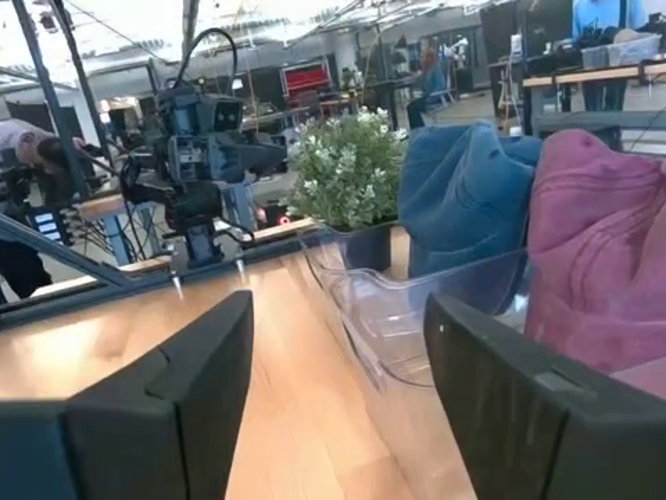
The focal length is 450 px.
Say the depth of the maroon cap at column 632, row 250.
approx. 0.304 m

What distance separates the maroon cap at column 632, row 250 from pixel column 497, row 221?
approx. 0.108 m

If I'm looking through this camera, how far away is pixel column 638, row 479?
approx. 0.050 m

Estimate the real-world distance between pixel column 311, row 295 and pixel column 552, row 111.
approx. 3.912 m

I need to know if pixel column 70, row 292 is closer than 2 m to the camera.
yes

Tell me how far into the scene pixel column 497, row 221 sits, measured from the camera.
approx. 0.395 m

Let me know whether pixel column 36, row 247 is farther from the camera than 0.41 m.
yes

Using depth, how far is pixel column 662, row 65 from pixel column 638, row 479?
approx. 3.754 m

